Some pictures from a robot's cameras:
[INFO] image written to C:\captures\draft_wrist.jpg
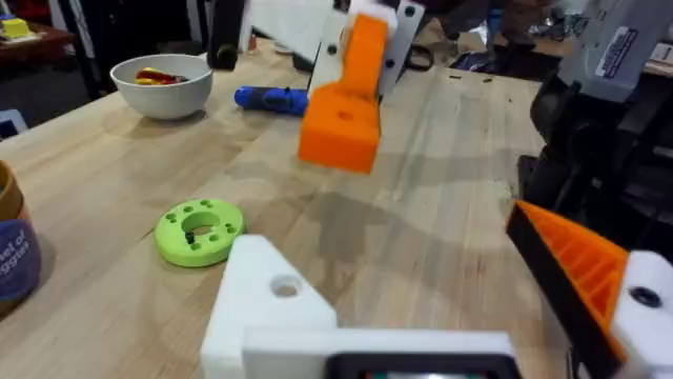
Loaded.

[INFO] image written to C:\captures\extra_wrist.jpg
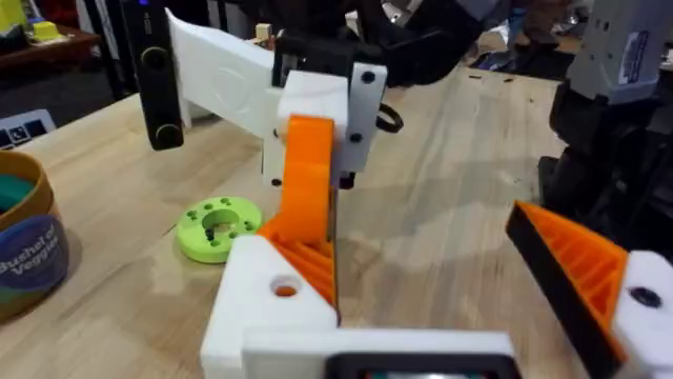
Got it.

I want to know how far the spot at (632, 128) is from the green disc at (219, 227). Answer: 425 mm
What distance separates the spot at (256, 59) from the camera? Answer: 237 mm
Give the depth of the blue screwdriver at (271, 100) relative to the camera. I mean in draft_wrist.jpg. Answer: 641 mm
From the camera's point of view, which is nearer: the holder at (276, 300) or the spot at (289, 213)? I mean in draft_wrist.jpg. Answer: The holder at (276, 300)
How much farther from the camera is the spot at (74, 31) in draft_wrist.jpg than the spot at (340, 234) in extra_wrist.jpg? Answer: 1969 mm
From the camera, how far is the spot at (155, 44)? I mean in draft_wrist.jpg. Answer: 2809 mm
